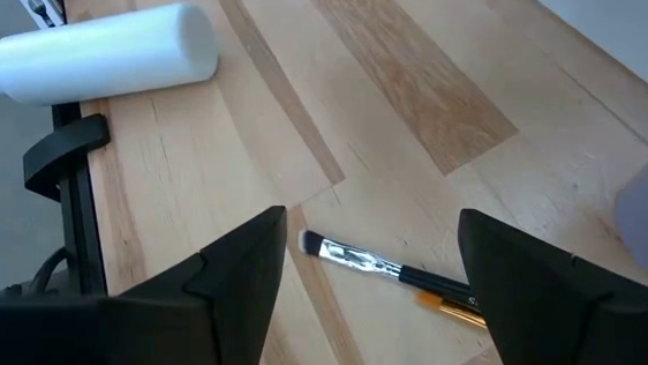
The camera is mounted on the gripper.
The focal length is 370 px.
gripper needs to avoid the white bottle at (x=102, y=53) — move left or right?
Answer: right
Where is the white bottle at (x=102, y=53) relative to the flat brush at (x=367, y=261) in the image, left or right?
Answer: left
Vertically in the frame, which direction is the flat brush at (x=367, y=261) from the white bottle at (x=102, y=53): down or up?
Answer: down
